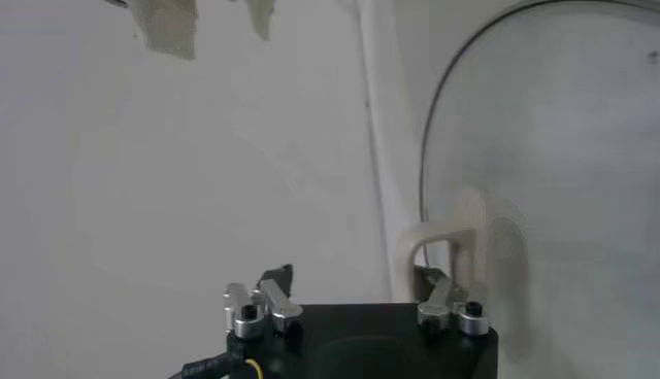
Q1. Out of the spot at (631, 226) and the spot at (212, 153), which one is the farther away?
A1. the spot at (212, 153)

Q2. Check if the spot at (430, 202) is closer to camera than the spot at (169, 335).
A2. yes

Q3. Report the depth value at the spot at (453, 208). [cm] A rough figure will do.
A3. about 27 centimetres

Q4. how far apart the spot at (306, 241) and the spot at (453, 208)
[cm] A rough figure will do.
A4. about 31 centimetres

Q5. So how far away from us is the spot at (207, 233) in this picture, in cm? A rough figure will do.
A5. about 52 centimetres

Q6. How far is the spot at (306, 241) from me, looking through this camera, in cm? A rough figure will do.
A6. about 53 centimetres

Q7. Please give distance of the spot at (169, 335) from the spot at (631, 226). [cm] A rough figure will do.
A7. about 60 centimetres

